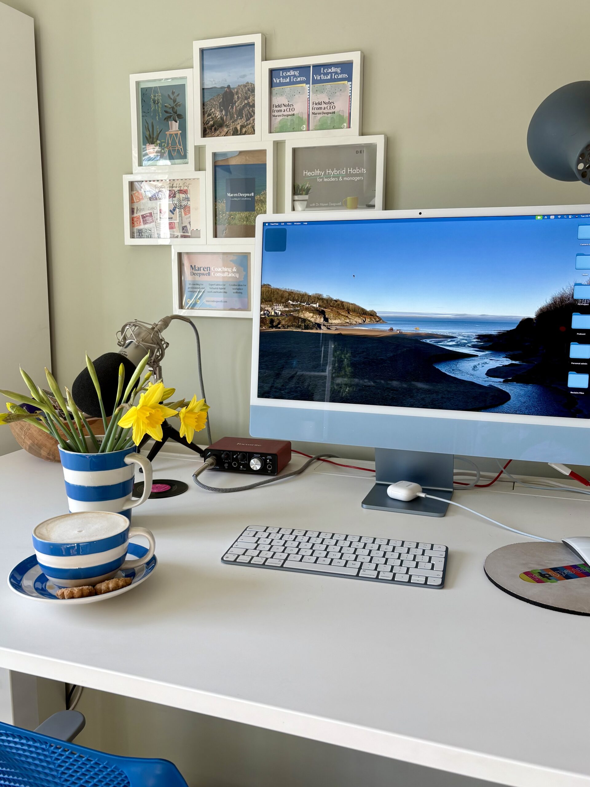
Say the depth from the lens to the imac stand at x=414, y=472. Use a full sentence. The estimated depth of the imac stand at x=414, y=472 from the camera is 1.33 m.
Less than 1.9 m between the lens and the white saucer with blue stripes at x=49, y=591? yes
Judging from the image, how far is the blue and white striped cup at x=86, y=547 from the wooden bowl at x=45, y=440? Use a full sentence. The wooden bowl at x=45, y=440 lies at a distance from the blue and white striped cup at x=86, y=547 of about 0.53 m.
